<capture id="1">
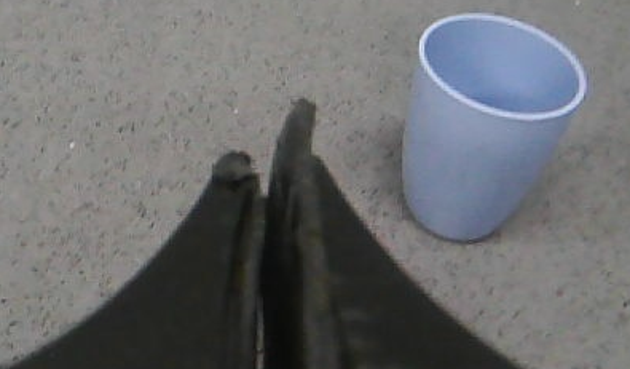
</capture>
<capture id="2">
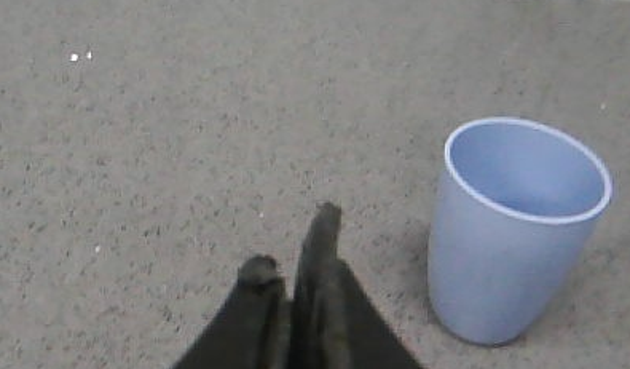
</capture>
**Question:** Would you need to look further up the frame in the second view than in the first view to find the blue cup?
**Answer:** no

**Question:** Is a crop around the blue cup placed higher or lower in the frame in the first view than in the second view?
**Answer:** higher

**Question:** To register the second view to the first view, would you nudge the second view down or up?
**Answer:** up

